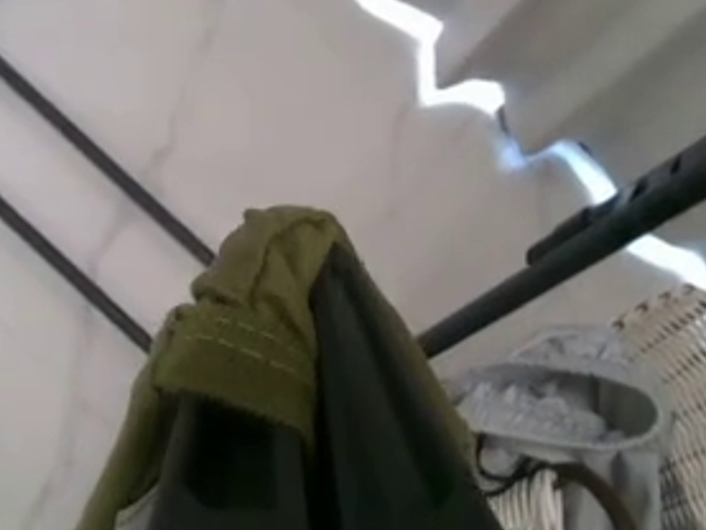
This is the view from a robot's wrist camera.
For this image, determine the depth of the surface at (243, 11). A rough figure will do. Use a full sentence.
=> In this image, the depth of the surface at (243, 11) is roughly 123 centimetres.
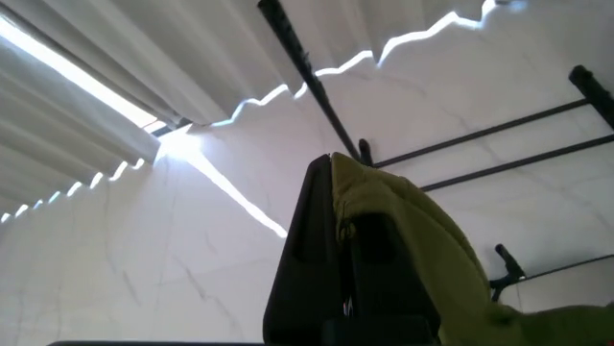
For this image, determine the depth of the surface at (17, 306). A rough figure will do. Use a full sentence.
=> In this image, the depth of the surface at (17, 306) is roughly 161 centimetres.
